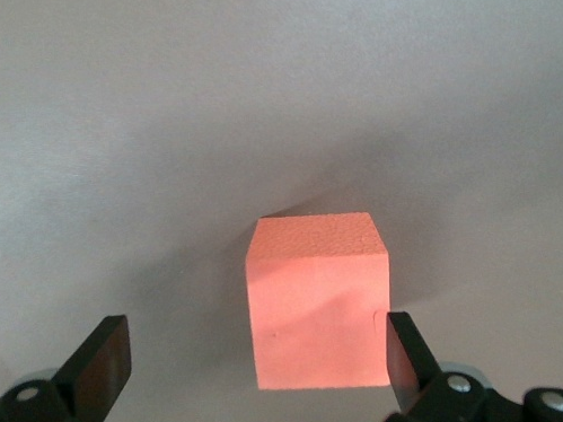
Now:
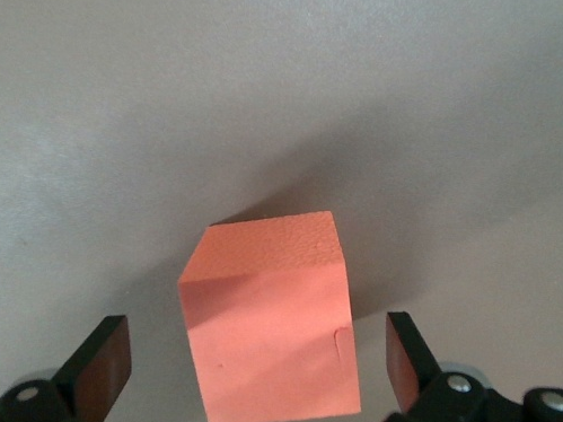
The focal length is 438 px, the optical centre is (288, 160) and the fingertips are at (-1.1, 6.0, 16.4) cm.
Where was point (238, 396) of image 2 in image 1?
[286, 363]
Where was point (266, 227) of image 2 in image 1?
[313, 222]
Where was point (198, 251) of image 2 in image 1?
[256, 237]
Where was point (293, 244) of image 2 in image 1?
[340, 237]
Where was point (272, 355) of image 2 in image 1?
[319, 329]
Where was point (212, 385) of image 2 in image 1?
[265, 352]
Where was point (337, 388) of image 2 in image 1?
[372, 362]
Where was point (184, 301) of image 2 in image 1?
[249, 277]
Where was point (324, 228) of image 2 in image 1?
[365, 226]
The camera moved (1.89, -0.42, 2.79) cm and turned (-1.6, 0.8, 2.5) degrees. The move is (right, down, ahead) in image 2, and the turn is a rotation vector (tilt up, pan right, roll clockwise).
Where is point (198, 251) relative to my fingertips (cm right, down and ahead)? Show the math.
In image 1: (256, 237)
Lens distortion: small
Without the rotation = (256, 237) rotated by (1.6, -0.8, -2.5) degrees = (253, 226)
Parallax in x = 253 - 198 = 55 px
Pixels from centre = 253 - 288 = -35 px
Depth = (focal length × move right - pixels from centre × move ahead) / parallax = (438 × 1.89 - (-35) × 2.79) / 55 = (827.82 - (-97.65)) / 55 = 925.47 / 55 = 16.8 cm
Right of the camera = (x - centre x) × depth / focal length = (198 - 288) × 16.8 / 438 = -3.5 cm
Down from the camera = (y - centre y) × depth / focal length = (251 - 160) × 16.8 / 438 = 3.5 cm
From the fingertips = (right, down, depth) - fingertips = (-3.5, 3.5, 16.8) - (-1.1, 6.0, 16.4) = (-2.4, -2.5, 0.4) cm
Is that point where the fingertips would close? no
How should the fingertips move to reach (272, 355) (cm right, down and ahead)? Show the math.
In image 1: (319, 329)
Lens distortion: small
Without the rotation = (319, 329) rotated by (1.6, -0.8, -2.5) degrees = (320, 314)
Parallax in x = 320 - 272 = 48 px
Pixels from centre = 320 - 288 = 32 px
Depth = (focal length × move right - pixels from centre × move ahead) / parallax = (438 × 1.89 - 32 × 2.79) / 48 = (827.82 - 89.28) / 48 = 738.54 / 48 = 15.4 cm
Right of the camera = (x - centre x) × depth / focal length = (272 - 288) × 15.4 / 438 = -0.6 cm
Down from the camera = (y - centre y) × depth / focal length = (355 - 160) × 15.4 / 438 = 6.9 cm
From the fingertips = (right, down, depth) - fingertips = (-0.6, 6.9, 15.4) - (-1.1, 6.0, 16.4) = (0.5, 0.9, -1.0) cm
Is that point where the fingertips would close? yes
